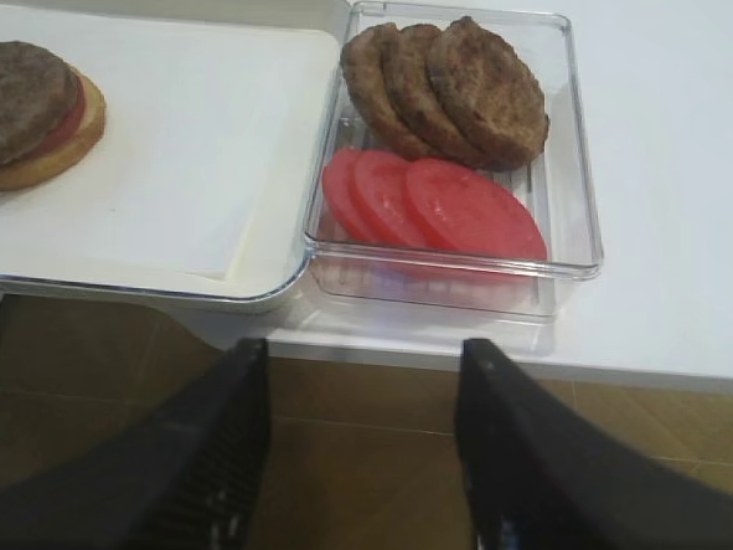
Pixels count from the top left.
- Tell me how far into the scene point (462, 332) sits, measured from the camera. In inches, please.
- roughly 12 inches
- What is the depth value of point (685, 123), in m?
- roughly 0.39 meters
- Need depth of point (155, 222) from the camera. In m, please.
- roughly 0.33 meters
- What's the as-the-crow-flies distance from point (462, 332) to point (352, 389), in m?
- roughly 0.84 meters
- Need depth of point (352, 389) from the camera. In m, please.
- roughly 1.12 meters
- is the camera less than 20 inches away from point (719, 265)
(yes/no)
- yes
